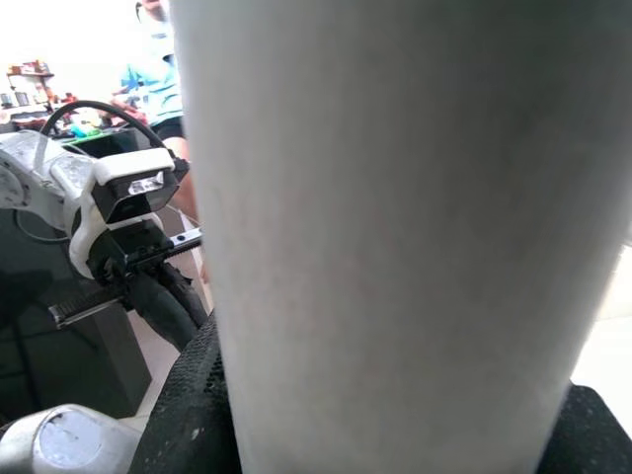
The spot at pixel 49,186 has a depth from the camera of 292 millimetres.
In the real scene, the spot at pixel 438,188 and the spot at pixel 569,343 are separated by 33 millimetres, point to point.
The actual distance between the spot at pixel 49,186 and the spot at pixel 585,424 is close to 336 millimetres.
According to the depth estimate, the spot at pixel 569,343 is 60 millimetres from the camera.
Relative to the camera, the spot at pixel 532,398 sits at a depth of 61 millimetres.
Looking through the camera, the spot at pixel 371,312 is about 56 millimetres away.
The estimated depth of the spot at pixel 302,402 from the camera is 61 millimetres.
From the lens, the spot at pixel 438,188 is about 50 millimetres away.
